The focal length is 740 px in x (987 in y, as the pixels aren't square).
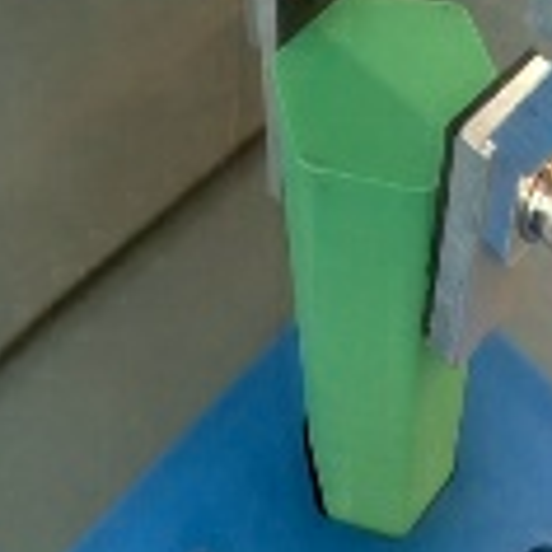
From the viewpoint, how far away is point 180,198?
1.061 feet

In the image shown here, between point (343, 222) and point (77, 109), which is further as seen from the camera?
point (77, 109)

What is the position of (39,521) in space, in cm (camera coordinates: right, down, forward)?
(-8.3, 6.5, 26.1)

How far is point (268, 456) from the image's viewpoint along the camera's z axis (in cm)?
20.7

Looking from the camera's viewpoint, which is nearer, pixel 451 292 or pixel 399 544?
pixel 451 292

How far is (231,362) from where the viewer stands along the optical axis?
283 mm

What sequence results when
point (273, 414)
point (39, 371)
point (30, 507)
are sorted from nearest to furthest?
1. point (273, 414)
2. point (30, 507)
3. point (39, 371)

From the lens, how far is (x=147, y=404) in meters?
0.279

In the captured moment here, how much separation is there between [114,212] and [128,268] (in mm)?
18

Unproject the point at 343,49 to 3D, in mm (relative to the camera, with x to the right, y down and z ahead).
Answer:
(13, -32, 144)

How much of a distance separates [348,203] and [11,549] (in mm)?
185

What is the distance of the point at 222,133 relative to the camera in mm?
330

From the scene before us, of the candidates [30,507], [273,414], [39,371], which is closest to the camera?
[273,414]

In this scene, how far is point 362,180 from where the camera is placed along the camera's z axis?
0.124m

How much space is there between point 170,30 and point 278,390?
0.492ft

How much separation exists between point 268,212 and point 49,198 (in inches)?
3.46

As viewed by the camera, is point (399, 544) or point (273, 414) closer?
point (399, 544)

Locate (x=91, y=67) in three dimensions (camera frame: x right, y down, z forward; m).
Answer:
(-0.072, -0.061, 0.305)

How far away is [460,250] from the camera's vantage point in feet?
0.405

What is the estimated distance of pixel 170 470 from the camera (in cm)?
20.9

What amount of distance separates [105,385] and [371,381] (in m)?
0.157

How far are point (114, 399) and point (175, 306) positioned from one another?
3.8cm

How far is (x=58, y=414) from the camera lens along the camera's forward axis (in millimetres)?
281
